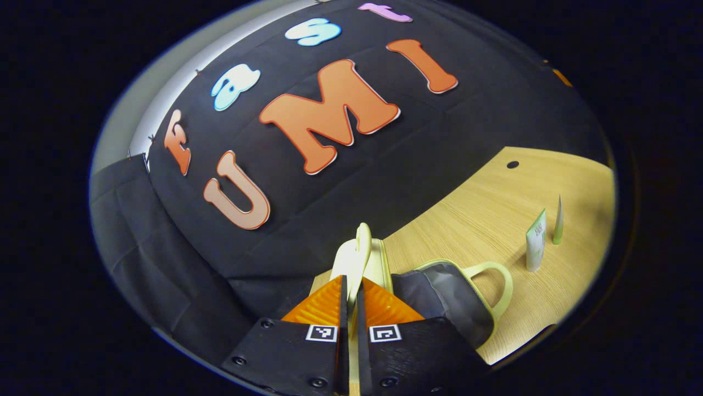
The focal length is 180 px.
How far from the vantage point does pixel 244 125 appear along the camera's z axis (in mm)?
393

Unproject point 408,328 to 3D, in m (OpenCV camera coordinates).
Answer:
(0.028, 0.069, 0.060)

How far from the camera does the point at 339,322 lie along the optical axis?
7.2 cm

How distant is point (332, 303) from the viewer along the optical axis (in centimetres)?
9.3

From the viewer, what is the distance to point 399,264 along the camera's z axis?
0.369 meters

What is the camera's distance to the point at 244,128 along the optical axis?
39.8 cm

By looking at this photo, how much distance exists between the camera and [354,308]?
0.099m

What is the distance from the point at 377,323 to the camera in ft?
0.248

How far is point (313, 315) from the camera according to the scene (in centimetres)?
7.8

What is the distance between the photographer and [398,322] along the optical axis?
0.248ft
